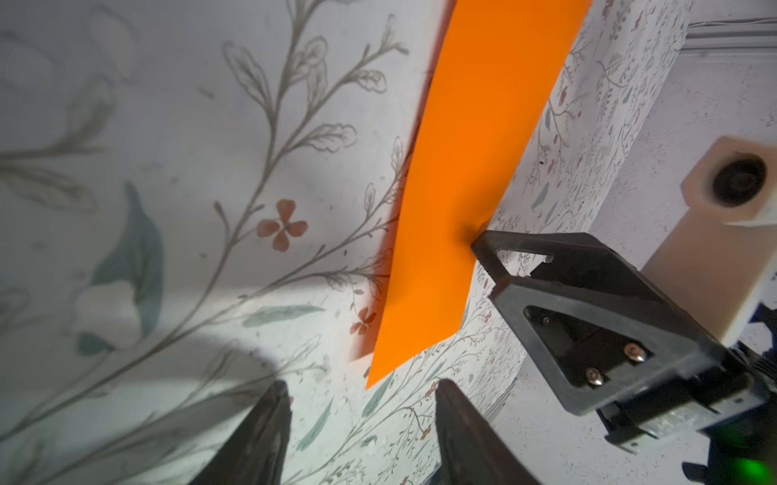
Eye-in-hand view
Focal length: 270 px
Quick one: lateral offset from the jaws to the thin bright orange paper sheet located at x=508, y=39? Close to 0.062 m right.
